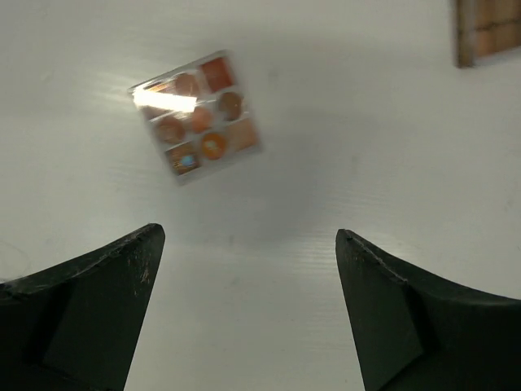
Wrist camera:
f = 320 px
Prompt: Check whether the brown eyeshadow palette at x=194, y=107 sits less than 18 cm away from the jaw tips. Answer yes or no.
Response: yes

